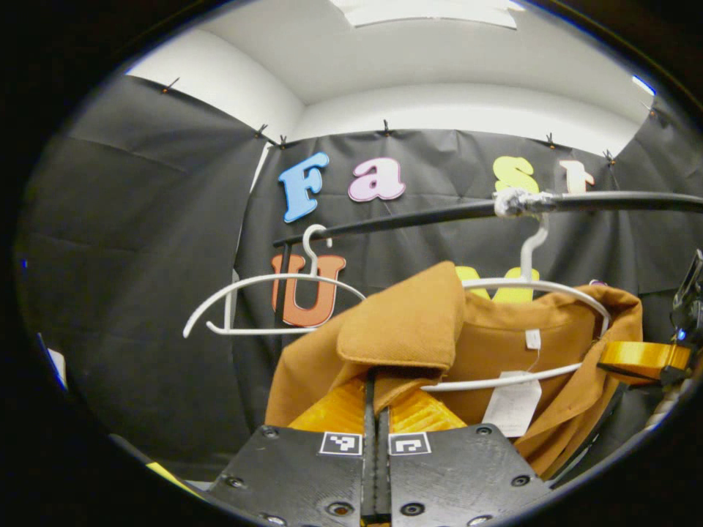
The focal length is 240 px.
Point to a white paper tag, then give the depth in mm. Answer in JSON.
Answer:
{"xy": [511, 402], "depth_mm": 130}

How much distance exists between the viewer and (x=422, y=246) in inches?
27.09

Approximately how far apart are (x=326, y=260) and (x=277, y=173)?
55.9 cm

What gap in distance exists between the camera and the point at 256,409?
2.551 ft

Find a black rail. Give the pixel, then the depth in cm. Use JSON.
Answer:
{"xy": [424, 217], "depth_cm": 21.1}

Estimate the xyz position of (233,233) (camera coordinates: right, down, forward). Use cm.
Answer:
(-48.6, -14.1, 86.7)

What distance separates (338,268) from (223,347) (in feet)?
1.928

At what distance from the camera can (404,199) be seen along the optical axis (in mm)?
759

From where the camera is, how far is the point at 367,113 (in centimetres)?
135.4

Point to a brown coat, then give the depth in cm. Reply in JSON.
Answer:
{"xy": [497, 344], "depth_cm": 14.2}

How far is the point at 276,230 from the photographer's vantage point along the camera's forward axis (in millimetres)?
906

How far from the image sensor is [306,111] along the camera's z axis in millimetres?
1676

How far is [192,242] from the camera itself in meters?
0.723

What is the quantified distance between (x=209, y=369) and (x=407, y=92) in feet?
7.369

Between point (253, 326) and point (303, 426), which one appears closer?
point (303, 426)

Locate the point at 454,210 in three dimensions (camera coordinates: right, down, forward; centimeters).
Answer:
(9.0, -5.4, 18.8)

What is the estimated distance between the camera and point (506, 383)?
134mm

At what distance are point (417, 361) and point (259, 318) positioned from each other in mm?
876

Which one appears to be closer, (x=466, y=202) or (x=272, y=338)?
(x=466, y=202)

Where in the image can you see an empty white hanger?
[263,292]

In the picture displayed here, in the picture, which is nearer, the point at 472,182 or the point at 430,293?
the point at 430,293
